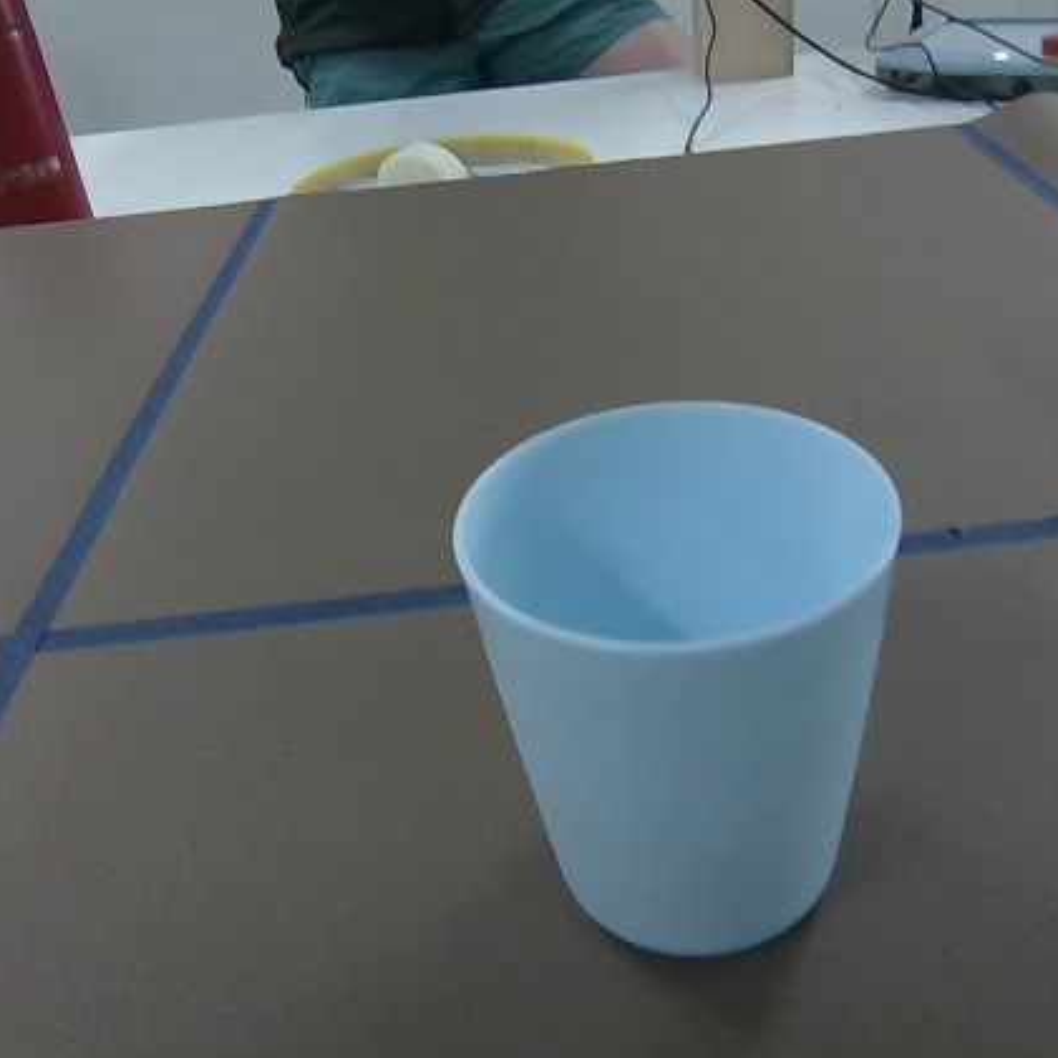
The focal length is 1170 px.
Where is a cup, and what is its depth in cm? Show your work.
Position in the image: (676, 565)
Edge pixels: (635, 406), (804, 913)
Span in pixels = sqrt((804 - 635)^2 + (913 - 406)^2) = 534 px
True span ≈ 10.3 cm
Depth = focal length * true span / span in pixels = 1170 * 10.3 / 534 = 22.6 cm
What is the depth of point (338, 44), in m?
1.471
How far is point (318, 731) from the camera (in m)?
0.289
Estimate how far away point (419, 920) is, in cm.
23.9
